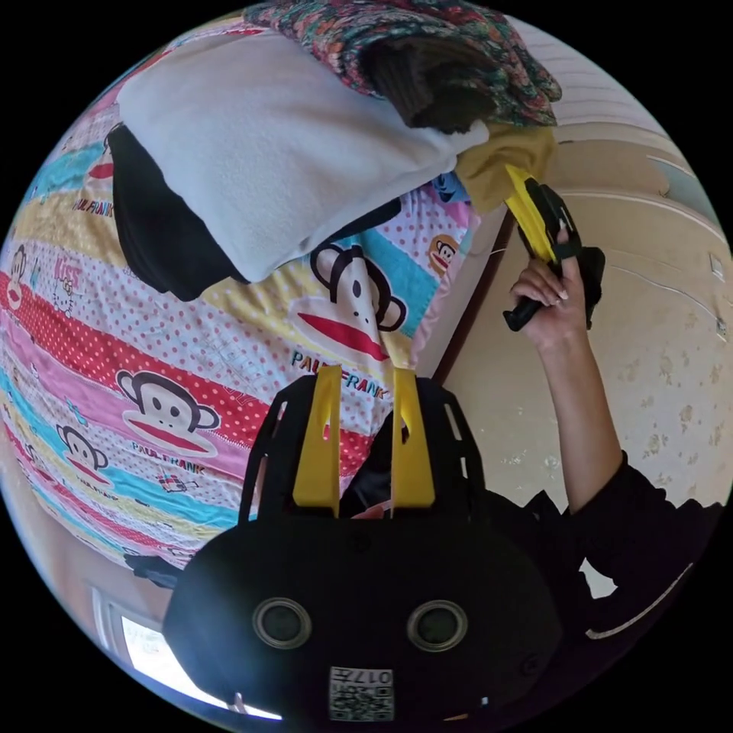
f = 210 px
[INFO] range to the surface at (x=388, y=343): 37.9 cm.
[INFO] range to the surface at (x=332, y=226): 14.9 cm.
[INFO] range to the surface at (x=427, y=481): 6.7 cm.
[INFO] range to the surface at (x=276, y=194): 10.1 cm.
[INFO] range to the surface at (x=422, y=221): 31.8 cm.
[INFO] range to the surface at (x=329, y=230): 15.2 cm.
